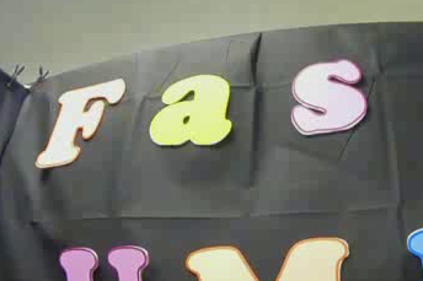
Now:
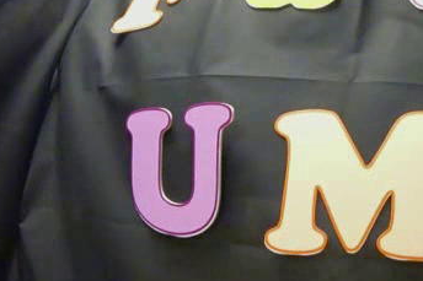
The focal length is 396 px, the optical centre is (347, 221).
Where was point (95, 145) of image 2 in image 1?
[35, 277]
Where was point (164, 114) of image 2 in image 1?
[90, 255]
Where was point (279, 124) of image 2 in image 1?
[189, 262]
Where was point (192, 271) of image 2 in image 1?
out of view
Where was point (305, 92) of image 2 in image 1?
[209, 229]
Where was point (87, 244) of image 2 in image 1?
out of view
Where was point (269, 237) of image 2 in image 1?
out of view
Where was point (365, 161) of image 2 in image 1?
out of view
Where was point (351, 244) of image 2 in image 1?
out of view
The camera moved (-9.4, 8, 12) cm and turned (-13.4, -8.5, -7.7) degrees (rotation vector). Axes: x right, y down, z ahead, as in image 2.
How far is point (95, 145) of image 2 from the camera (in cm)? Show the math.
Same point in image 1: (35, 277)
Lens distortion: too large to triangulate
Depth by eye ≈ 88.9 cm
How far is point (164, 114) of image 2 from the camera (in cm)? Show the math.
Same point in image 1: (90, 255)
Lens distortion: too large to triangulate
Depth by eye ≈ 84.1 cm
